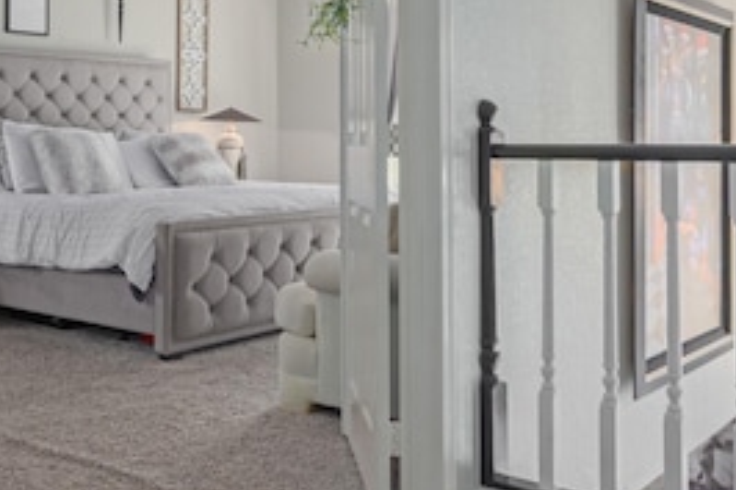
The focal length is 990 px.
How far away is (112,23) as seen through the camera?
257 inches

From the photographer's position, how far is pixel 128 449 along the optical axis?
3200 millimetres

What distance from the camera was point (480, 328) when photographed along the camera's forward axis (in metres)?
2.73

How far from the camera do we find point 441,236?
2524 millimetres

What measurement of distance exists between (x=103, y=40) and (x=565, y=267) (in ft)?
14.0

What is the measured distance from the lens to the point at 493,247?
8.93ft

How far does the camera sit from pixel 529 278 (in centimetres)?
298

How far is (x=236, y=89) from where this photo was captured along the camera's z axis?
7.54 metres

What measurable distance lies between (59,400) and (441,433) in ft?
5.89

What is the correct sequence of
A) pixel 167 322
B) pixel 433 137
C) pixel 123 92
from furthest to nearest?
pixel 123 92, pixel 167 322, pixel 433 137

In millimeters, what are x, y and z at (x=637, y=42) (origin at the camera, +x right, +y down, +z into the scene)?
(1002, -758, 3693)

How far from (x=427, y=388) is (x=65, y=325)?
3.12 metres

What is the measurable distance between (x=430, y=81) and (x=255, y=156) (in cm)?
535

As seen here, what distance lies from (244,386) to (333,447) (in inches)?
33.2

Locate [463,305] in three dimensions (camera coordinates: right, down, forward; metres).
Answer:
(0.25, 0.15, 2.65)

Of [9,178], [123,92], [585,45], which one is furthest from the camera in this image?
[123,92]

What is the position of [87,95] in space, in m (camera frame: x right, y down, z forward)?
(-1.83, -0.97, 6.30)

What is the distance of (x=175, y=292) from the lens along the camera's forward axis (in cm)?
435

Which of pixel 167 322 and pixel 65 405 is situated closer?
pixel 65 405

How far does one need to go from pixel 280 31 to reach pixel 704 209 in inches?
164

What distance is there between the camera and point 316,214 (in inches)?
199

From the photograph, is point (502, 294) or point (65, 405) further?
point (65, 405)

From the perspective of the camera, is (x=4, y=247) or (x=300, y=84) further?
(x=300, y=84)
